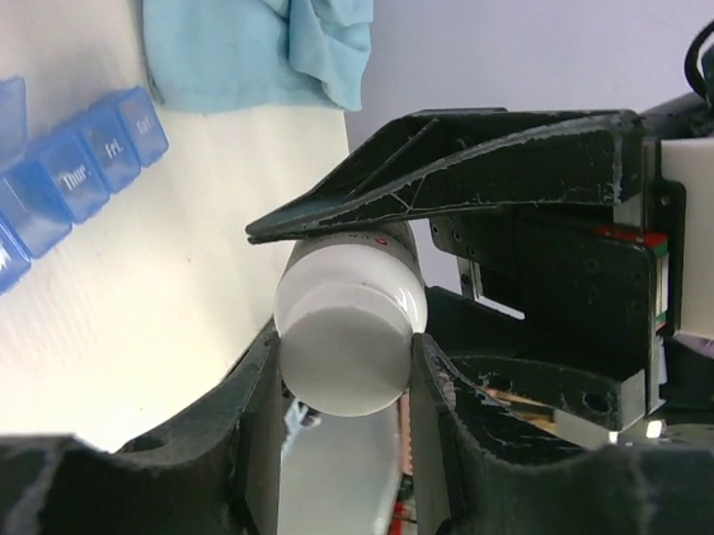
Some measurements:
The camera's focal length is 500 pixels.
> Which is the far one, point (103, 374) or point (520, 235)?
Point (103, 374)
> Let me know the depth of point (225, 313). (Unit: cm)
39.8 cm
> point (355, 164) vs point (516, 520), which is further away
Point (355, 164)
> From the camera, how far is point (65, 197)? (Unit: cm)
22.9 cm
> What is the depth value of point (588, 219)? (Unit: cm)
15.4 cm
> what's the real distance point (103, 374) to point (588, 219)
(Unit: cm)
26.4 cm
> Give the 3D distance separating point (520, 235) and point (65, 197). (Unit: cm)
20.2 cm
